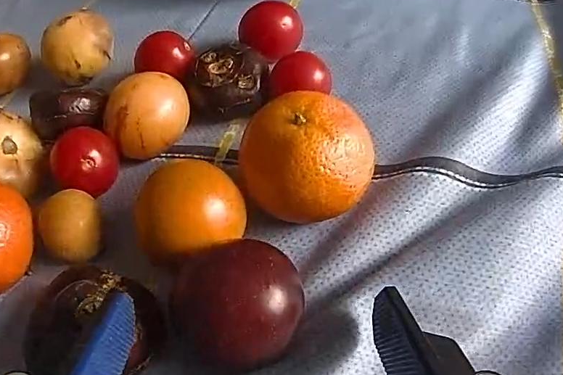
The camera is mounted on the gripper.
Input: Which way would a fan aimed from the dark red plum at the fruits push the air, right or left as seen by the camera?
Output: Left
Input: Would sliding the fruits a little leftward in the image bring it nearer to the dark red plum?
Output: No
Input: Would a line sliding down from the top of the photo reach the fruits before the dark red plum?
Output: Yes
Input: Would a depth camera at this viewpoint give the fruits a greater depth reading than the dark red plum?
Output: Yes
